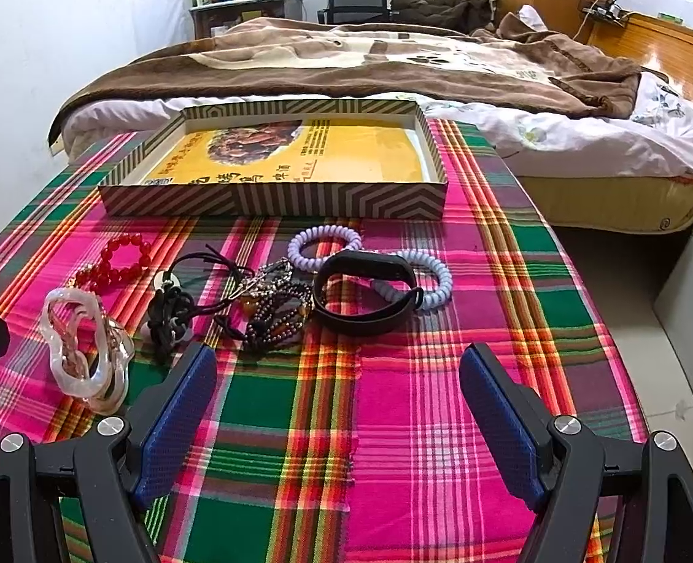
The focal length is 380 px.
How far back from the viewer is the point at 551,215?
2.489 feet

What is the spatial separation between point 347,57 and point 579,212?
806mm

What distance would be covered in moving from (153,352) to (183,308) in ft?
0.11

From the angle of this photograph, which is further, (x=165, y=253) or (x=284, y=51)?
(x=284, y=51)

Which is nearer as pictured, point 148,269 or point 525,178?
point 148,269

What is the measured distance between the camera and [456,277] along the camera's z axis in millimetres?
259

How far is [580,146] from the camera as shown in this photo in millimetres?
652

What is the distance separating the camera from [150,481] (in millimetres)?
63

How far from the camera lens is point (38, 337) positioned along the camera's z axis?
0.21 meters

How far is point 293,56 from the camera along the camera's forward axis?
3.309ft

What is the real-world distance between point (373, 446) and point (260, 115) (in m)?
0.45

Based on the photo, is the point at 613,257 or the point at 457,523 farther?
the point at 613,257

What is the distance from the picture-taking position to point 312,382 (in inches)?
7.87

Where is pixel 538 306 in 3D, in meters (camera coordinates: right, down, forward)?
(0.131, 0.019, 0.235)

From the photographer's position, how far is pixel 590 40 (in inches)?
58.55

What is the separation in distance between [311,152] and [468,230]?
0.20 metres

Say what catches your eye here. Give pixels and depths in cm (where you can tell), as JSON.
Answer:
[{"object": "striped box", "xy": [275, 201], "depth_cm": 30.1}, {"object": "black band", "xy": [364, 292]}]

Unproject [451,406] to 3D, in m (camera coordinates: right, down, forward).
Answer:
(0.055, 0.067, 0.187)
